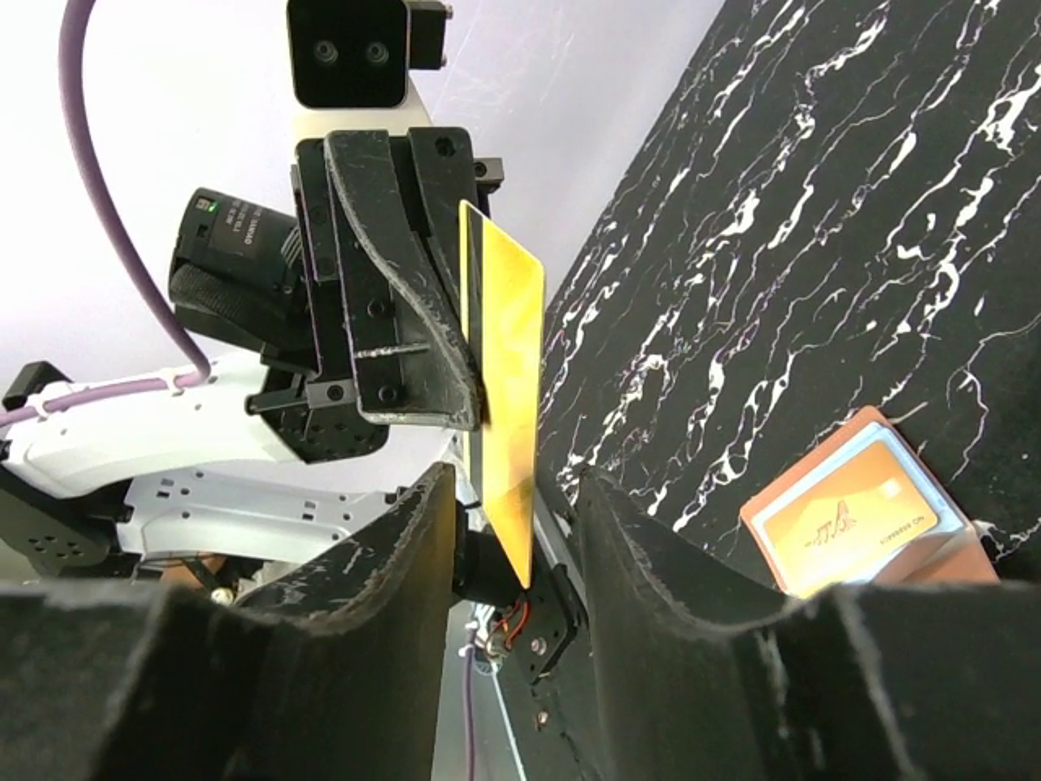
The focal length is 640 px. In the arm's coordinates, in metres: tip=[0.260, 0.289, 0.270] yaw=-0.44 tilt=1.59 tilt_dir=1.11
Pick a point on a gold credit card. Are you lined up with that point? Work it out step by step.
Gold credit card: at (866, 511)
Spot straight below the gripper: (519, 480)
Offset right in the image ≈ -0.035 m, after correcting for the viewing angle (in raw pixels, the point is right of the landing spot)
Offset up in the image ≈ 0.093 m, after correcting for the viewing angle (in raw pixels, the point is below the landing spot)
Image right, in the arm's axes = (cos(yaw), sin(yaw)) = (cos(-0.44), sin(-0.44)) = (0.905, -0.426)
Image up, in the arm's axes = (-sin(yaw), cos(yaw)) = (0.426, 0.905)
Move = offset right · image right + offset up · image up = -0.035 · (0.905, -0.426) + 0.093 · (0.426, 0.905) = (0.008, 0.099) m
Target = tip + move = (0.260, 0.289) + (0.008, 0.099) = (0.268, 0.388) m
Length of the move = √(0.008² + 0.099²) = 0.099 m
Lined up (within 0.02 m)? 0.099 ≥ 0.02, so no
